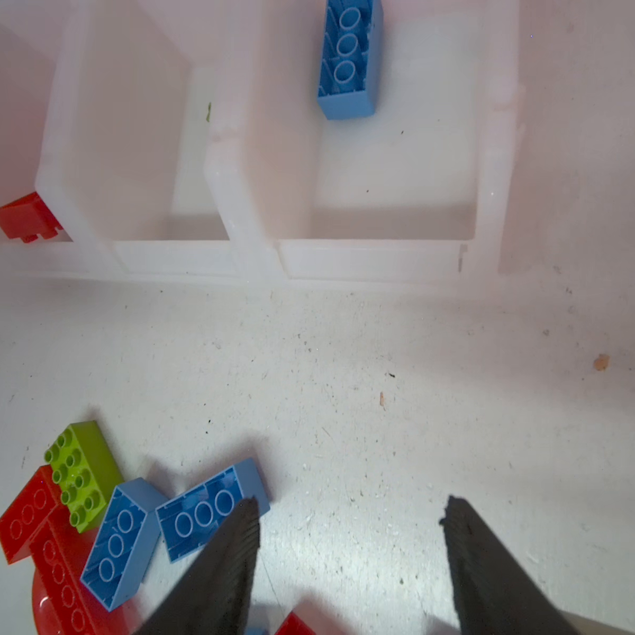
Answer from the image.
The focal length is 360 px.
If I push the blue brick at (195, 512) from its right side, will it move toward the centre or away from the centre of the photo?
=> away from the centre
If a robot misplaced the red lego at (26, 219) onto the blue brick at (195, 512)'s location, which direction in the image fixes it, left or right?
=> left
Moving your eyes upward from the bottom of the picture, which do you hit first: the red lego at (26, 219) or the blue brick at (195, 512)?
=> the blue brick
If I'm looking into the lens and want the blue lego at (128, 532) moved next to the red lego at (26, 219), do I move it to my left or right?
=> right
